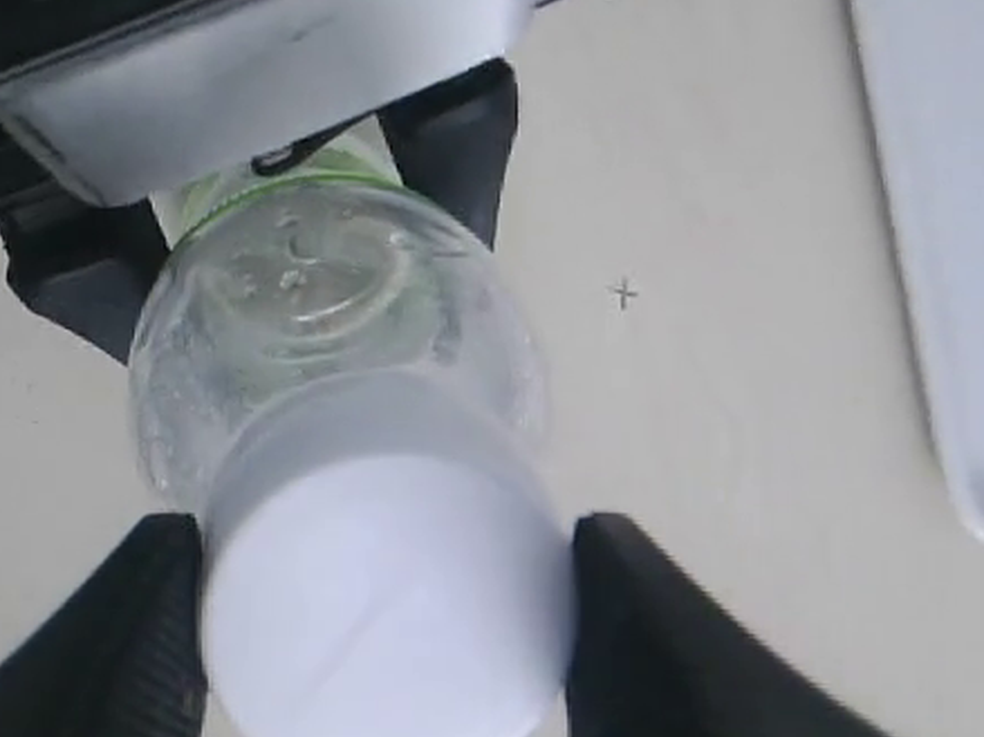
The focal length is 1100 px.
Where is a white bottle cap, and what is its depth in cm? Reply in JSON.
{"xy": [357, 547], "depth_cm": 11.0}
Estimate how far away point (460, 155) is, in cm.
22.1
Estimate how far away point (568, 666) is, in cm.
11.5
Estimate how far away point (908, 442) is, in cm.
37.2
